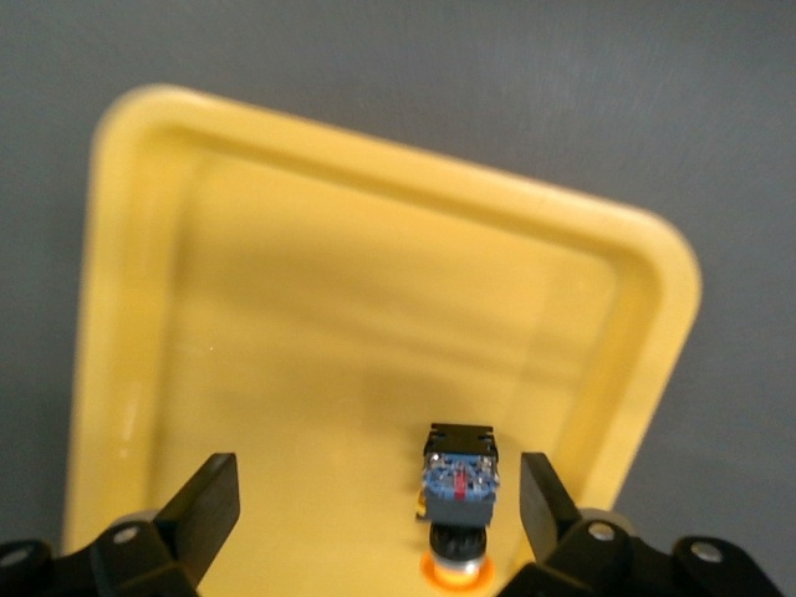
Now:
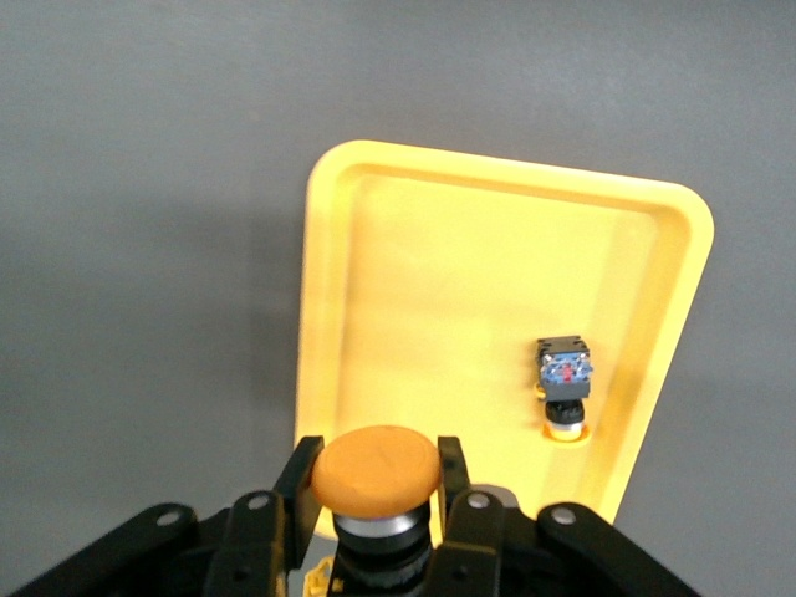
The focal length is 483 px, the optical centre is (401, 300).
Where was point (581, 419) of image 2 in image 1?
[479, 556]
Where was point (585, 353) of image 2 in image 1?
[489, 458]
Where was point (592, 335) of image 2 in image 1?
[511, 427]
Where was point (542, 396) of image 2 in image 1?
[422, 512]
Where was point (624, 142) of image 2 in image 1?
[578, 147]
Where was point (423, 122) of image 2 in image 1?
[287, 82]
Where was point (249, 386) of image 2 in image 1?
[27, 432]
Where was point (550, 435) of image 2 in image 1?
[432, 574]
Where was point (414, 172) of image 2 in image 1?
[257, 149]
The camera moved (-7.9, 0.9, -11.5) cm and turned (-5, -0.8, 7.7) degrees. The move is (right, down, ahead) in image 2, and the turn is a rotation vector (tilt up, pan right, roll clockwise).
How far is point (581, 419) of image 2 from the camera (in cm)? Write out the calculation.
In image 1: (479, 556)
Lens distortion: small
Corrected for the turn = (479, 556) rotated by (5, 0.8, -7.7) degrees = (512, 493)
Disparity in y = 493 − 419 = 74 px
Pixels from centre = 493 − 300 = 193 px
Depth = (focal length × move down − pixels from centre × move ahead) / disparity = (483 × 0.9 − 193 × (-11.5)) / 74 = (434.7 − (-2219.5)) / 74 = 2654.2 / 74 = 35.9 cm
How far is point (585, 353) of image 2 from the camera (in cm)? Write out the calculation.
In image 1: (489, 458)
Lens distortion: small
Corrected for the turn = (489, 458) rotated by (5, 0.8, -7.7) degrees = (511, 400)
Disparity in x = 511 − 585 = -74 px
Pixels from centre = 511 − 401 = 110 px
Depth = (focal length × move right − pixels from centre × move ahead) / disparity = (483 × (-7.9) − 110 × (-11.5)) / (-74) = (-3815.7 − (-1265)) / (-74) = -2550.7 / (-74) = 34.5 cm
